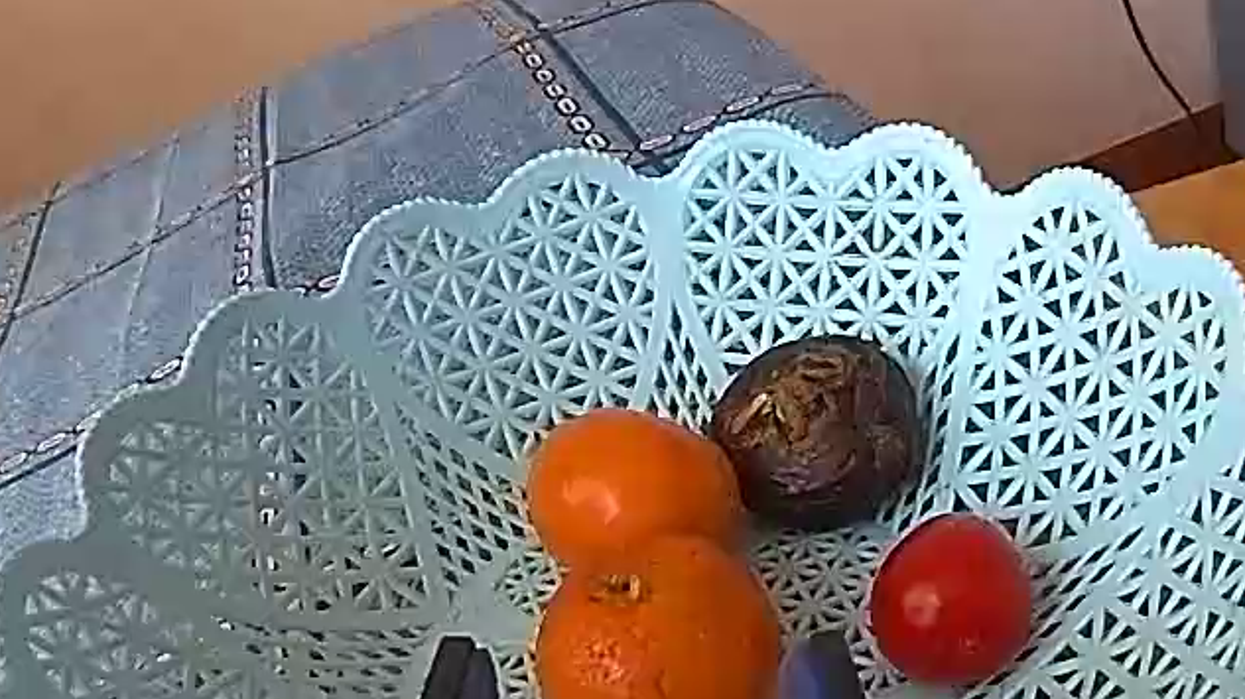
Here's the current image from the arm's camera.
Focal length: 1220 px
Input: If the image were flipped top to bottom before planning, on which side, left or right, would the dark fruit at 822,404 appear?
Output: right
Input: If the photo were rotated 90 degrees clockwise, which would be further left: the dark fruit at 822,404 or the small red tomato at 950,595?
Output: the small red tomato
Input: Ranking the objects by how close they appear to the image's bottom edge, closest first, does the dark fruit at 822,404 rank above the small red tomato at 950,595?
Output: no
